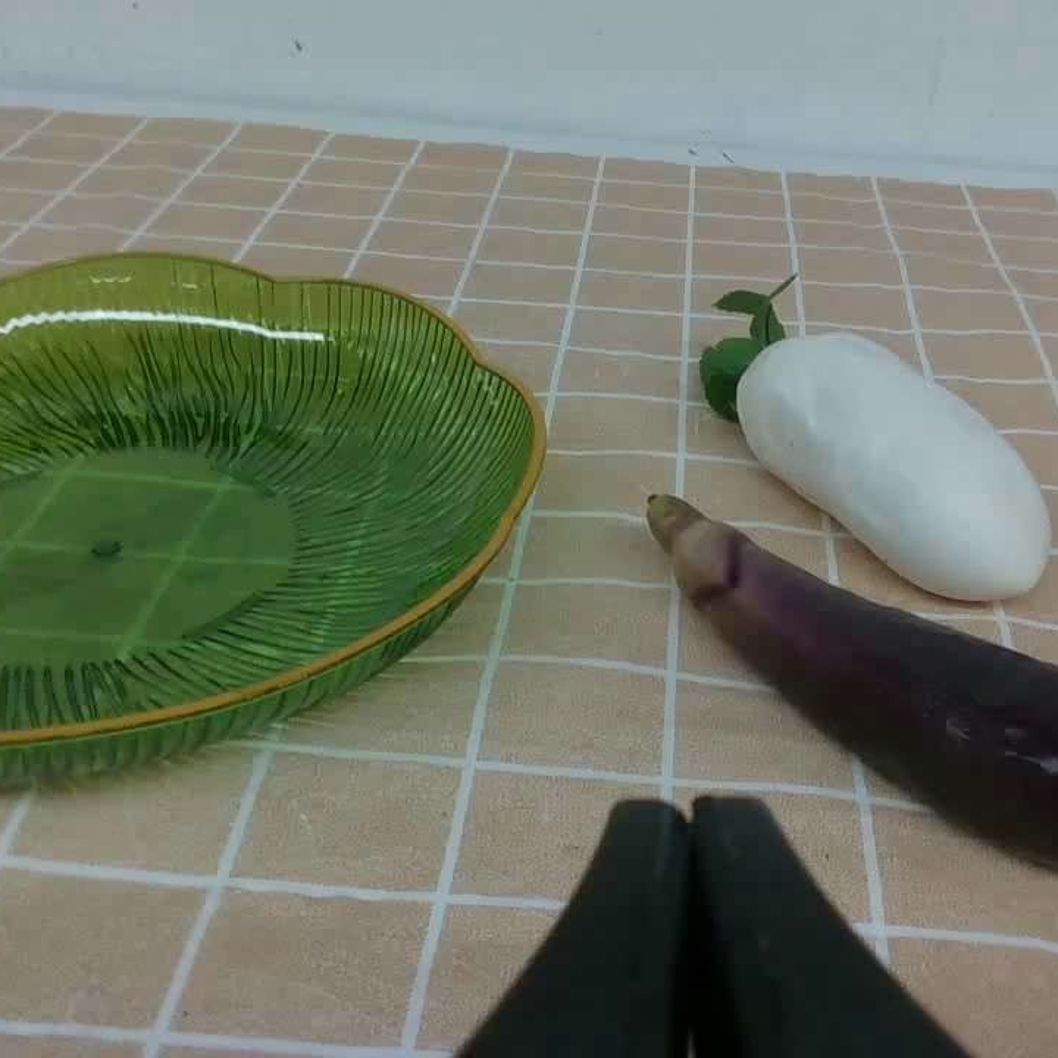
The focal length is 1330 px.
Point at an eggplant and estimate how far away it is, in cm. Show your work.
Location: (942, 706)
Opposite edges: (877, 771), (941, 624)
Apparent size = sqrt((941 - 877)^2 + (771 - 624)^2) = 160 px
Real size ≈ 4.0 cm
Distance from the camera = focal length * real size / apparent size = 1330 * 4.0 / 160 = 33.2 cm
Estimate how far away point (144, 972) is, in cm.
27.8
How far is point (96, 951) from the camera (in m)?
0.281
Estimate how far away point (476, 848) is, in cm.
31.1
